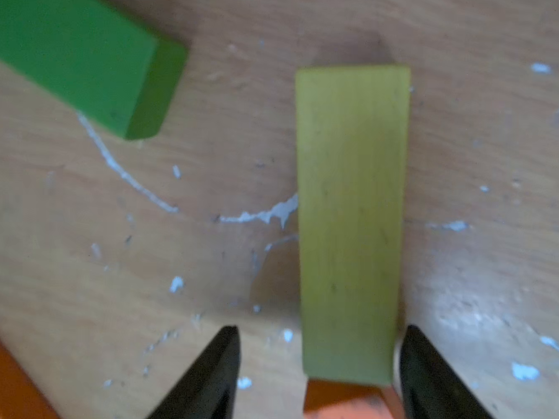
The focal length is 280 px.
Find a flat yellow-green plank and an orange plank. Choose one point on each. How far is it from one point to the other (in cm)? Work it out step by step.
Flat yellow-green plank: at (353, 222), depth: about 7.5 cm
Orange plank: at (346, 405), depth: about 9.2 cm
Offset across the image: about 5.8 cm
Depth offset = 9.2 - 7.5 = 1.7 cm
Distance = sqrt(offset across the image^2 + depth offset^2) = sqrt(5.8^2 + 1.7^2) = 6.0 cm
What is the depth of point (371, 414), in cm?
9.1
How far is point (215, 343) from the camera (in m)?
0.084
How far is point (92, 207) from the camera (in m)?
0.099
